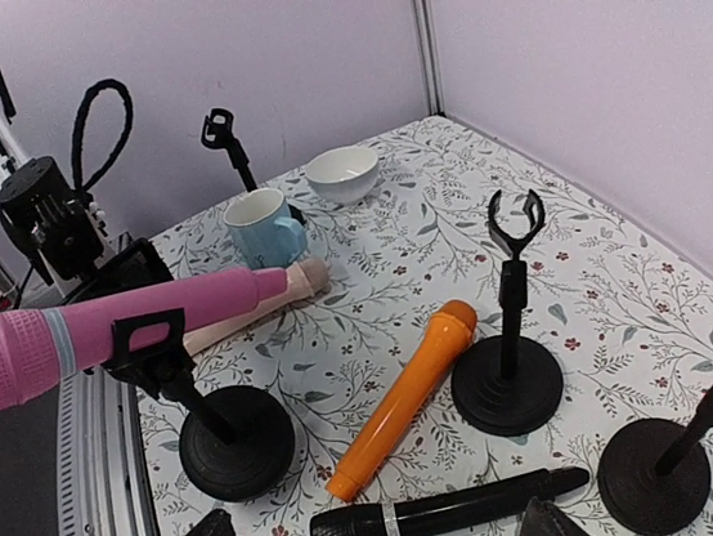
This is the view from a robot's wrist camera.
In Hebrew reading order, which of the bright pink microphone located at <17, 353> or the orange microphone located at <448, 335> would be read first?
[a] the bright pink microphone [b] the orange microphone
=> b
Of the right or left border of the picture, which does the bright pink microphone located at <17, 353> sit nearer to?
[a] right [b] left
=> b
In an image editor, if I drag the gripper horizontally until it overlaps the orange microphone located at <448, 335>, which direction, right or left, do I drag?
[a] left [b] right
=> b
